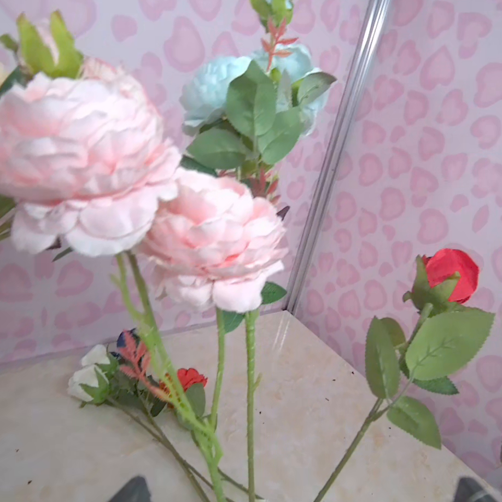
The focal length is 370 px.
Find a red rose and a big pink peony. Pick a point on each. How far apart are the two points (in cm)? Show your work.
Red rose: pixel (449, 262), depth ≈ 34.6 cm
Big pink peony: pixel (73, 150), depth ≈ 13.0 cm
Offset across the image ≈ 22.3 cm
Depth offset = 34.6 - 13.0 = 21.6 cm
Total distance = sqrt(offset across the image^2 + depth offset^2) = sqrt(22.3^2 + 21.6^2) = 31.0 cm
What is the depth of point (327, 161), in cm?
91.5
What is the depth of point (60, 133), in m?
0.13
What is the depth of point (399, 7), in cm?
78.6
